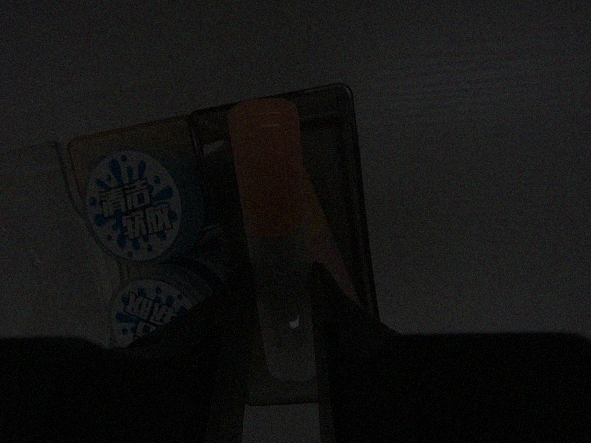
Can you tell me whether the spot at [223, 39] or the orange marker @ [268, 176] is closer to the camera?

the orange marker @ [268, 176]

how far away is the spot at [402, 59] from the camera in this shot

8.4 inches

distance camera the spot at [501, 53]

8.0 inches

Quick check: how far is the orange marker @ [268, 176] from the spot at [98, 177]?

4.6 inches

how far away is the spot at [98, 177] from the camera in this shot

7.5 inches

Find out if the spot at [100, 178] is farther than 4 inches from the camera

yes

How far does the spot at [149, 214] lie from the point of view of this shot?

7.4 inches

